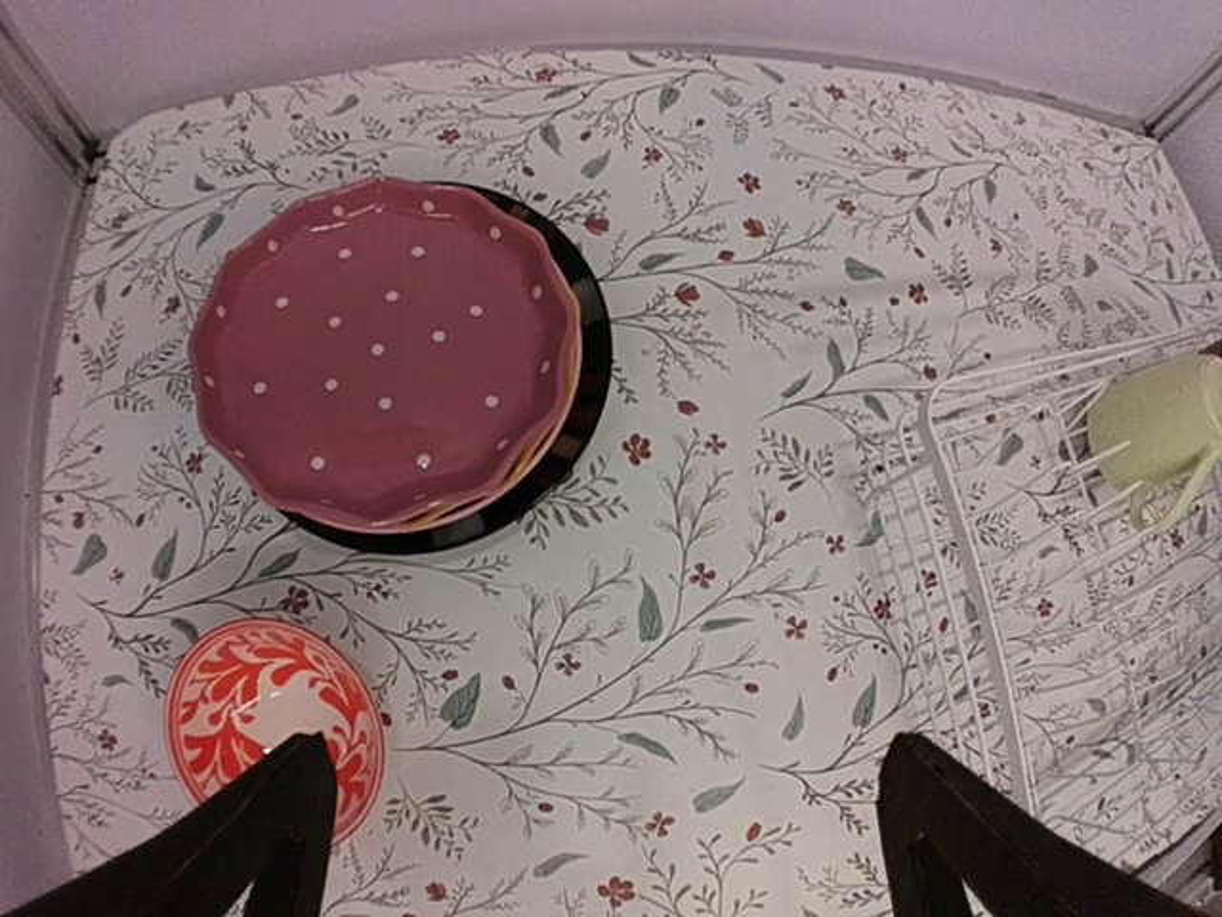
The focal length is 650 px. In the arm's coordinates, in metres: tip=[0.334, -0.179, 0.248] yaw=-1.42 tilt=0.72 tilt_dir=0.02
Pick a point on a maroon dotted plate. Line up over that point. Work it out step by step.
Maroon dotted plate: pixel (384, 344)
Going straight down, the gripper lands at: (555, 671)
Gap right in the picture ≈ -0.090 m
Gap up in the picture ≈ 0.158 m
Picture right, in the arm's axes = (cos(yaw), sin(yaw)) = (cos(-1.42), sin(-1.42)) = (0.150, -0.989)
Picture up, in the arm's axes = (-sin(yaw), cos(yaw)) = (0.989, 0.150)
Move = gap right · picture right + gap up · picture up = -0.090 · (0.150, -0.989) + 0.158 · (0.989, 0.150) = (0.143, 0.113) m
New position = tip + move = (0.334, -0.179) + (0.143, 0.113) = (0.477, -0.066) m
Length of the move = √(0.143² + 0.113²) = 0.182 m
Lined up to begin with (within 0.02 m)? 0.182 ≥ 0.02, so no
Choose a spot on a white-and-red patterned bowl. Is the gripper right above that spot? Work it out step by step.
White-and-red patterned bowl: pixel (256, 682)
Going straight down, the gripper lands at: (555, 671)
Gap right in the picture ≈ -0.158 m
Gap up in the picture ≈ -0.014 m
Picture right, in the arm's axes = (cos(yaw), sin(yaw)) = (cos(-1.42), sin(-1.42)) = (0.150, -0.989)
Picture up, in the arm's axes = (-sin(yaw), cos(yaw)) = (0.989, 0.150)
Move = gap right · picture right + gap up · picture up = -0.158 · (0.150, -0.989) + (-0.014) · (0.989, 0.150) = (-0.038, 0.154) m
New position = tip + move = (0.334, -0.179) + (-0.038, 0.154) = (0.296, -0.025) m
Length of the move = √((-0.038)² + 0.154²) = 0.159 m
Lined up (within 0.02 m)? 0.159 ≥ 0.02, so no
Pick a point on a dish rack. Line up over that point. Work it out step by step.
Dish rack: pixel (1062, 625)
Going straight down, the gripper lands at: (555, 671)
Gap right in the picture ≈ 0.343 m
Gap up in the picture ≈ 0.002 m
Picture right, in the arm's axes = (cos(yaw), sin(yaw)) = (cos(-1.42), sin(-1.42)) = (0.150, -0.989)
Picture up, in the arm's axes = (-sin(yaw), cos(yaw)) = (0.989, 0.150)
Move = gap right · picture right + gap up · picture up = 0.343 · (0.150, -0.989) + 0.002 · (0.989, 0.150) = (0.053, -0.339) m
New position = tip + move = (0.334, -0.179) + (0.053, -0.339) = (0.387, -0.518) m
Length of the move = √(0.053² + (-0.339)²) = 0.343 m
Lined up to begin with (within 0.02 m)? 0.343 ≥ 0.02, so no
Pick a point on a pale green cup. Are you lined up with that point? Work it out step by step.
Pale green cup: pixel (1159, 409)
Going straight down, the gripper lands at: (555, 671)
Gap right in the picture ≈ 0.370 m
Gap up in the picture ≈ 0.130 m
Picture right, in the arm's axes = (cos(yaw), sin(yaw)) = (cos(-1.42), sin(-1.42)) = (0.150, -0.989)
Picture up, in the arm's axes = (-sin(yaw), cos(yaw)) = (0.989, 0.150)
Move = gap right · picture right + gap up · picture up = 0.370 · (0.150, -0.989) + 0.130 · (0.989, 0.150) = (0.184, -0.346) m
New position = tip + move = (0.334, -0.179) + (0.184, -0.346) = (0.518, -0.525) m
Length of the move = √(0.184² + (-0.346)²) = 0.392 m
Lined up (within 0.02 m)? 0.392 ≥ 0.02, so no
